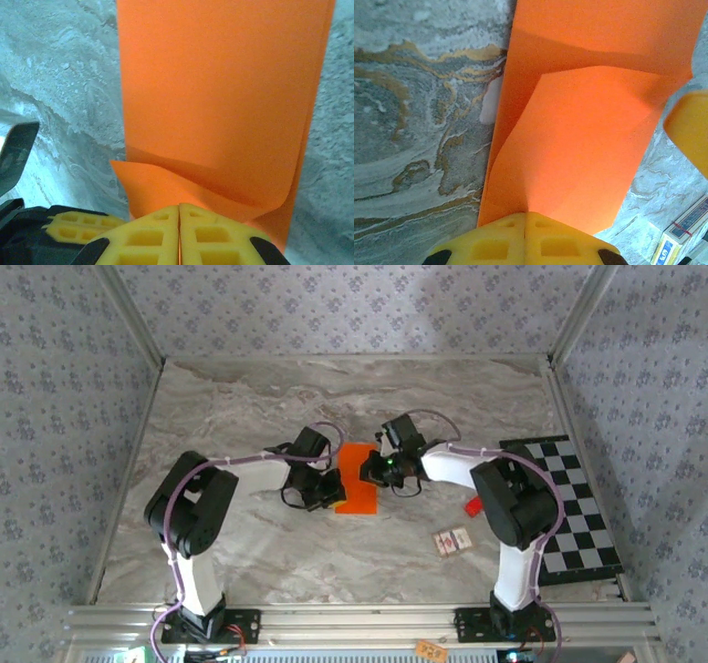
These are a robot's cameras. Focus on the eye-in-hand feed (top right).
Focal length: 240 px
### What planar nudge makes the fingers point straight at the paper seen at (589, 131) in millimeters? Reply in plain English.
About 23 millimeters right and 38 millimeters up.

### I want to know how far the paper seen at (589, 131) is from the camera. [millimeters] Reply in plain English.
Maybe 83 millimeters.

